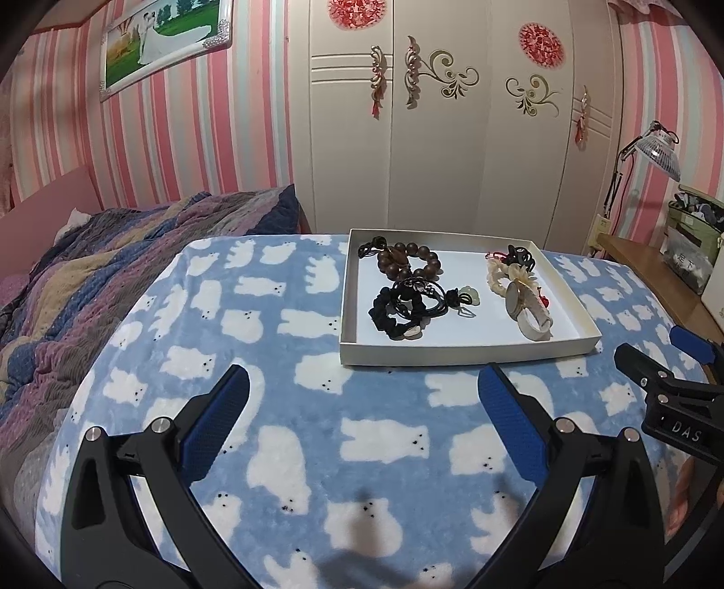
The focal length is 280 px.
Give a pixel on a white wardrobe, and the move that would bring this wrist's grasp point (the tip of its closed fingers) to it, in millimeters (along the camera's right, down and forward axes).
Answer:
[435,136], offset (287, -635, 825)

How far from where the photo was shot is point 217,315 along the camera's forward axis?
324mm

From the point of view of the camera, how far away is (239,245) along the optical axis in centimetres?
45.9

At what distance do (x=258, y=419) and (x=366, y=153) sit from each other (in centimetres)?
103.7

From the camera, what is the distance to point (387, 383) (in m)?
0.262

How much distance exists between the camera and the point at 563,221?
1.091 meters

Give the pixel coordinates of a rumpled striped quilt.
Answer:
(91, 272)

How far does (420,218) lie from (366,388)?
1.034 m

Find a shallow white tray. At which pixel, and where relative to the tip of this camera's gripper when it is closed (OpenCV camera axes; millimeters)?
(466, 352), offset (104, 28, 129)

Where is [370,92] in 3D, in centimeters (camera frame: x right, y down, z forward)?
(3.1, -73.9, 86.3)

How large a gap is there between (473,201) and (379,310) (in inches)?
39.40

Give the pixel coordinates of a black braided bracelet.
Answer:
(398, 313)

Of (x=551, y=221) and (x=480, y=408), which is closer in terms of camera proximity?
(x=480, y=408)

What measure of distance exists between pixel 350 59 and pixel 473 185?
72.1cm

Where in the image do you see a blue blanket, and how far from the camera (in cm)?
(317, 408), 23.7 cm

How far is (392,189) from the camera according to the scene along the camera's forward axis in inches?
43.38

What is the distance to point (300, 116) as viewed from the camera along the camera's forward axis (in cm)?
93.1

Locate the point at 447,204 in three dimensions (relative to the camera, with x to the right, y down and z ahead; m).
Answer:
(0.367, -0.364, 1.126)

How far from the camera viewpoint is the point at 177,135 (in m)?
1.426

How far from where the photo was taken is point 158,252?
0.888m

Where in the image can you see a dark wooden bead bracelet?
(410,263)

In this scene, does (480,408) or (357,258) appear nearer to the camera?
(480,408)

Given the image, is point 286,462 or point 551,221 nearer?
point 286,462
